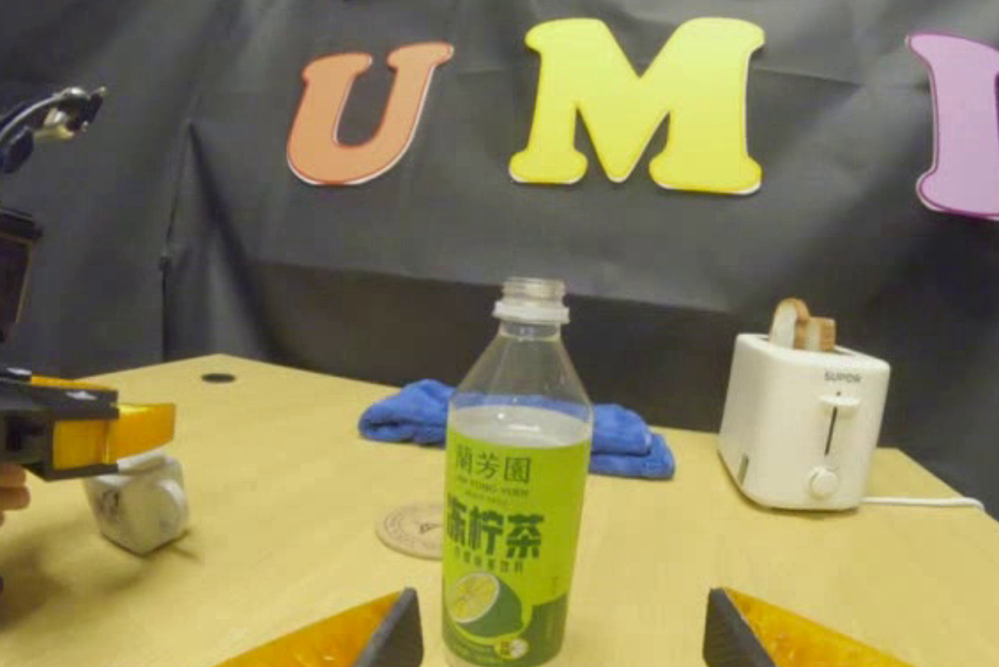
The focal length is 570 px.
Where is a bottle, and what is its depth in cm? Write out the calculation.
Pixel: (518, 418)
Edges: (445, 478), (583, 486)
Size in the image = √((583 - 445)² + (486 - 478)²) = 138 px
Actual size ≈ 5.3 cm
Distance from the camera = focal length · actual size / size in the image = 570 · 5.3 / 138 = 21.9 cm
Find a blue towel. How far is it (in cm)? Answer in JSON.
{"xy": [400, 418], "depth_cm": 59.2}
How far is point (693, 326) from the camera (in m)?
0.719
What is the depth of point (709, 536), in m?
0.430
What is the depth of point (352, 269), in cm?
85.6
